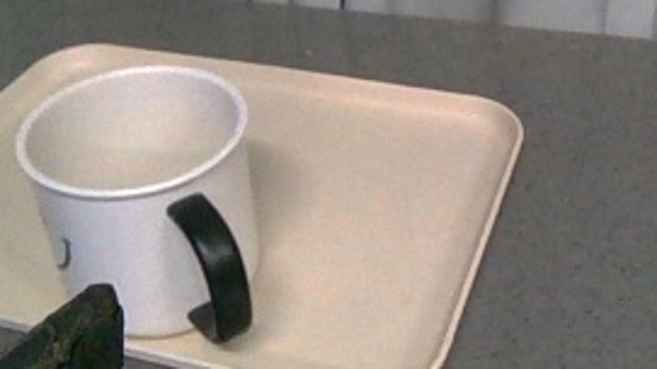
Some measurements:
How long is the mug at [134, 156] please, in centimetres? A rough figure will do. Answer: 12 centimetres.
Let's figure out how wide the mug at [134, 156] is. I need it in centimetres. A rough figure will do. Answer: 8 centimetres.
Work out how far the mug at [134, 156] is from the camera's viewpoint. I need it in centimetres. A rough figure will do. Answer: 46 centimetres.
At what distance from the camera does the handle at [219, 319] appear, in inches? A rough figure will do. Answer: 15 inches.
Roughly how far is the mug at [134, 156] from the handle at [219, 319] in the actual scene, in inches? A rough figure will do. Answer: 5 inches.
